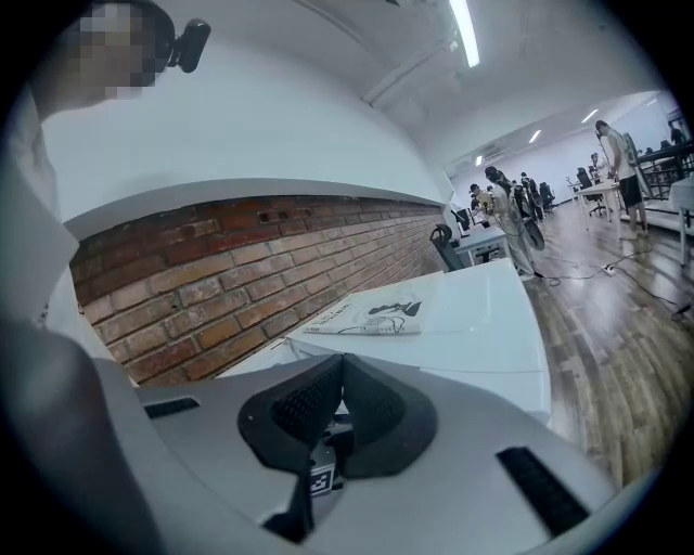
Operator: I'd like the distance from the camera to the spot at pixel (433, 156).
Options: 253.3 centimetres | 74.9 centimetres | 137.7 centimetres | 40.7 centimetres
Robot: 253.3 centimetres
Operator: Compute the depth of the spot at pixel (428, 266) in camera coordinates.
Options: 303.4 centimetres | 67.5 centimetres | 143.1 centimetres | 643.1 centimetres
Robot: 143.1 centimetres
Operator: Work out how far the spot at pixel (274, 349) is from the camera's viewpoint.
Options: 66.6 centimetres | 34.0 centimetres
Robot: 34.0 centimetres
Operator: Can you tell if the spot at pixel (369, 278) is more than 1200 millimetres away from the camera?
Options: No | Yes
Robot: No
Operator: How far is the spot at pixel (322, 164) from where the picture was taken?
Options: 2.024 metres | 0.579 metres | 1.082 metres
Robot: 0.579 metres
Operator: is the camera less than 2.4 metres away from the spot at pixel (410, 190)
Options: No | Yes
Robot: Yes
